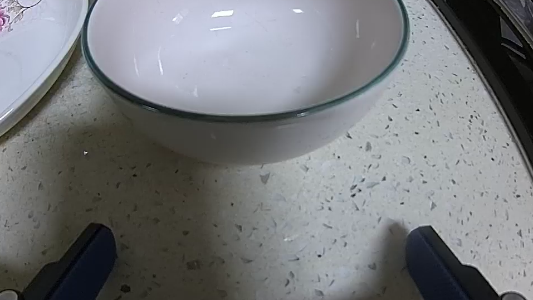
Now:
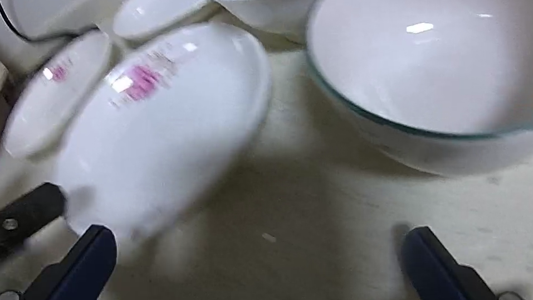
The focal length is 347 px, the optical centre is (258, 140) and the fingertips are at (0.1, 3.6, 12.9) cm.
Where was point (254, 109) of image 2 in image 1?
[55, 63]
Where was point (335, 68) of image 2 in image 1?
[115, 41]
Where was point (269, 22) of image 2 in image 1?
out of view
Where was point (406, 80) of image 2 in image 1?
[202, 66]
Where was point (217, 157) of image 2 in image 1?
[21, 103]
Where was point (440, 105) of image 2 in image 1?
[225, 92]
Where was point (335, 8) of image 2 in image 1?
out of view
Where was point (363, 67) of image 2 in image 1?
[157, 41]
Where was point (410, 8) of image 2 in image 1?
out of view
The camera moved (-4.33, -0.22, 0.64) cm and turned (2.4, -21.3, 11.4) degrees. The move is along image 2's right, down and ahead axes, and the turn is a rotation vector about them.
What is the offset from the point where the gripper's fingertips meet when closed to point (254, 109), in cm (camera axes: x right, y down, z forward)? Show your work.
Same point in image 1: (55, 63)
Lens distortion: too large to triangulate
Depth by eye ≈ 18.8 cm
Right of the camera = (x - centre x) · depth / focal length = (254 - 258) · 18.8 / 347 = -0.2 cm
Down from the camera = (y - centre y) · depth / focal length = (109 - 140) · 18.8 / 347 = -1.7 cm
From the fingertips = (right, down, depth) - fingertips = (-0.2, -1.7, 18.8) - (0.1, 3.6, 12.9) = (-0.3, -5.3, 5.9) cm
Between the fingers? no
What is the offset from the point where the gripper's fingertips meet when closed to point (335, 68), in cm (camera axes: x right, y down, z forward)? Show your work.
Same point in image 1: (115, 41)
Lens distortion: too large to triangulate
Depth by eye ≈ 12.7 cm
Right of the camera = (x - centre x) · depth / focal length = (335 - 258) · 12.7 / 347 = 2.8 cm
Down from the camera = (y - centre y) · depth / focal length = (68 - 140) · 12.7 / 347 = -2.6 cm
From the fingertips = (right, down, depth) - fingertips = (2.8, -2.6, 12.7) - (0.1, 3.6, 12.9) = (2.7, -6.2, -0.2) cm
Between the fingers? no
